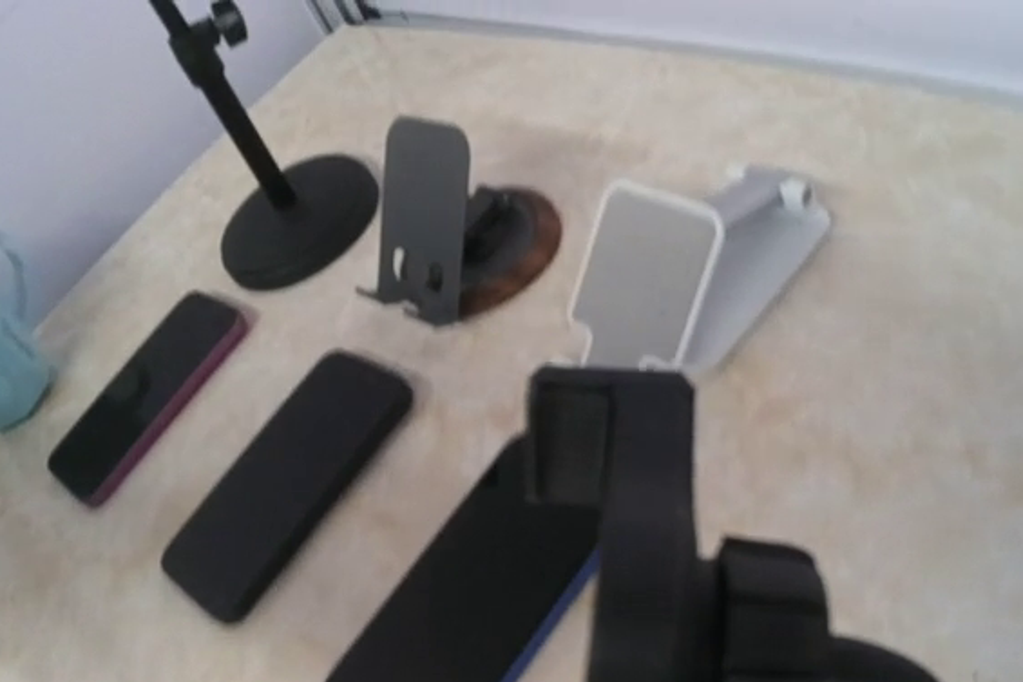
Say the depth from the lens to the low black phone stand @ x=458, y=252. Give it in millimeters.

The low black phone stand @ x=458, y=252 sits about 451 millimeters away.

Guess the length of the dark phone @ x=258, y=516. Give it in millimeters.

Approximately 147 millimeters.

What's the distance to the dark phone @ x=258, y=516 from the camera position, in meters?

Around 0.437 meters.

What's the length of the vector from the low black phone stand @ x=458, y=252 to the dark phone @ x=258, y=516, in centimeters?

I'd say 16.3 centimeters.

